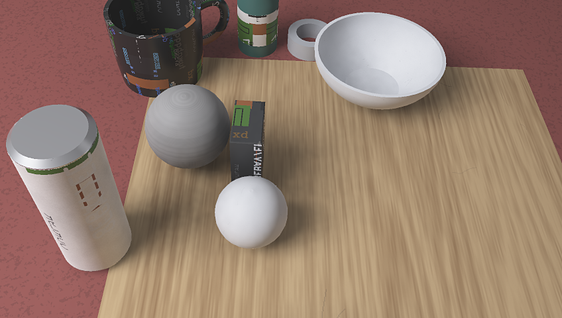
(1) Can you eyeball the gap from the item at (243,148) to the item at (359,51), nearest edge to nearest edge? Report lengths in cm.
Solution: 8 cm
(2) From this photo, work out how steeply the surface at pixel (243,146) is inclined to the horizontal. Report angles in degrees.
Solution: 89 deg
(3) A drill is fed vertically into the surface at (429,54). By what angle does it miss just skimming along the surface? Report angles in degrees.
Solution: 25 deg
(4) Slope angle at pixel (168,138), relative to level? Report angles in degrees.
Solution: 63 deg
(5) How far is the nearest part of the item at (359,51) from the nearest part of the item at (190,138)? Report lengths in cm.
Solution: 10 cm
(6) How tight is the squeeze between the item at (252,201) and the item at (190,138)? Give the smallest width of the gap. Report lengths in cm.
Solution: 4 cm
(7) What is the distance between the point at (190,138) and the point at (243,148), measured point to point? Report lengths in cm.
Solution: 5 cm
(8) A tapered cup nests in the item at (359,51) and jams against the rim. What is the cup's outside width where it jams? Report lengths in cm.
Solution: 12 cm
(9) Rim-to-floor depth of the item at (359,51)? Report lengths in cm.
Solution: 4 cm
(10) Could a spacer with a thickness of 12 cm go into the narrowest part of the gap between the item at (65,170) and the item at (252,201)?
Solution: no
